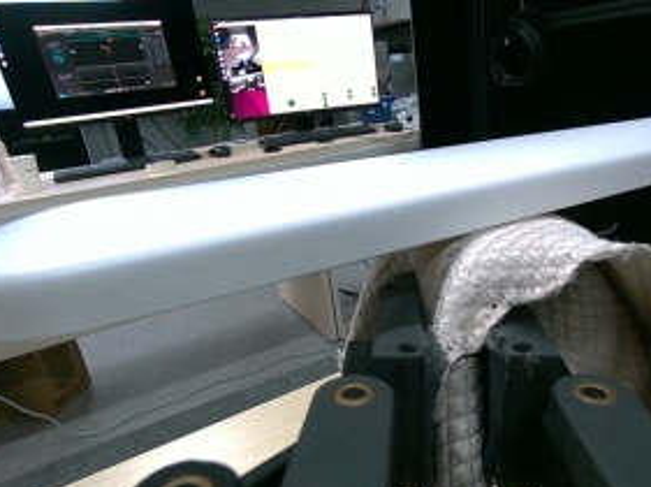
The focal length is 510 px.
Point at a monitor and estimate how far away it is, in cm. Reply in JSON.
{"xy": [295, 61], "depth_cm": 191.1}
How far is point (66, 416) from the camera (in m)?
1.700
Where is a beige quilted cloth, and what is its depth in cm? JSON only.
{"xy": [628, 302], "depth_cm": 11.9}
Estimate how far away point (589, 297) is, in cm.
11.9
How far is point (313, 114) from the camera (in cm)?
202.9
